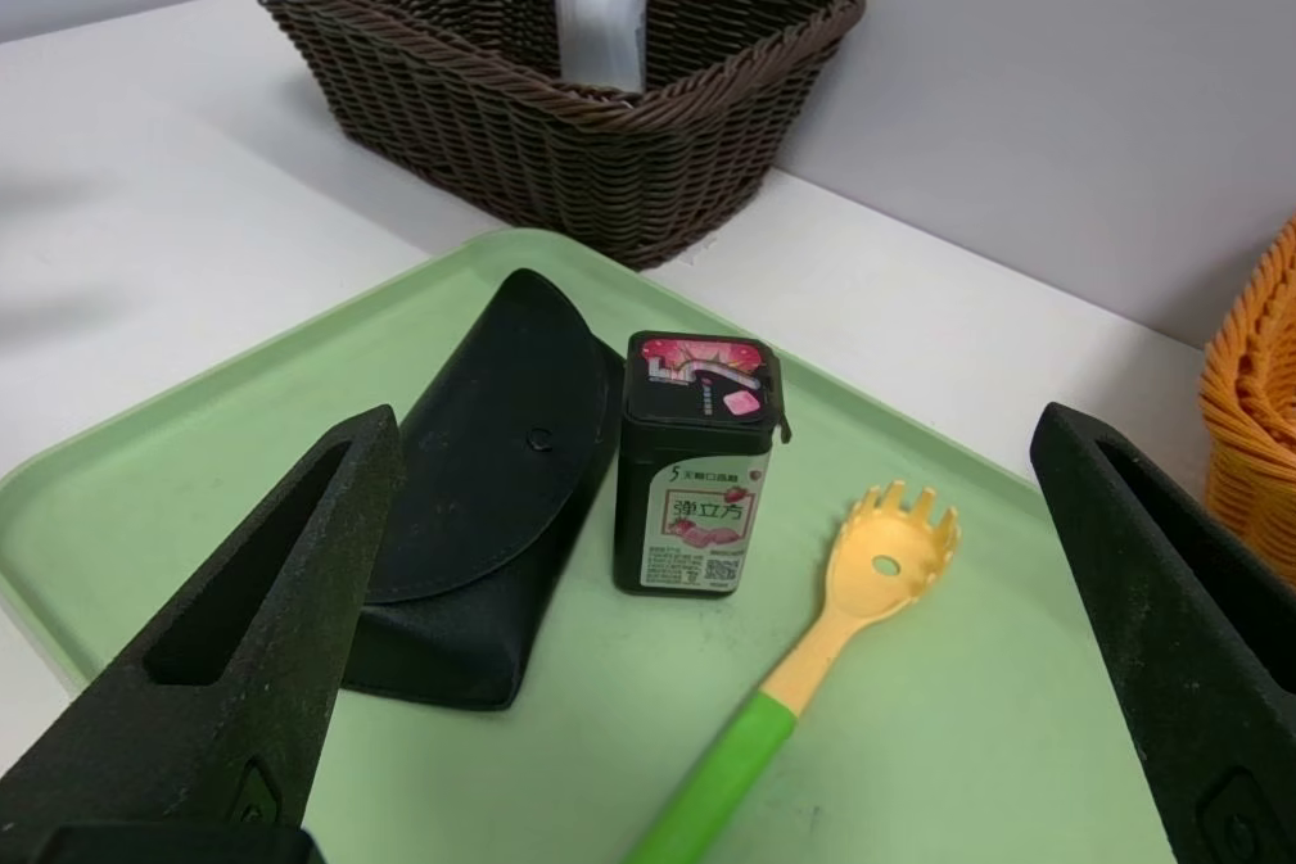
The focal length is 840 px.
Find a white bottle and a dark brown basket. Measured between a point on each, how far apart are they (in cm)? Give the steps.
White bottle: at (614, 55), depth ≈ 34.4 cm
Dark brown basket: at (619, 168), depth ≈ 34.8 cm
Difference in the image plane ≈ 4.6 cm
Depth difference = 34.8 - 34.4 = 0.4 cm
Distance = √(difference in the image plane² + depth difference²) = √(4.6² + 0.4²) = 4.6 cm
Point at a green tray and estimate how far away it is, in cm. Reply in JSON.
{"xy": [951, 794], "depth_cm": 23.5}
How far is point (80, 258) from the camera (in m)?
0.39
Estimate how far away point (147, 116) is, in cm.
50.3
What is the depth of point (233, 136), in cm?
49.1
